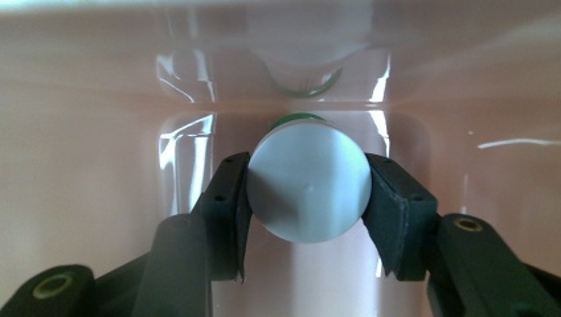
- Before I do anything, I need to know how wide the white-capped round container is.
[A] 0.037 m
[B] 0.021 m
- [A] 0.037 m
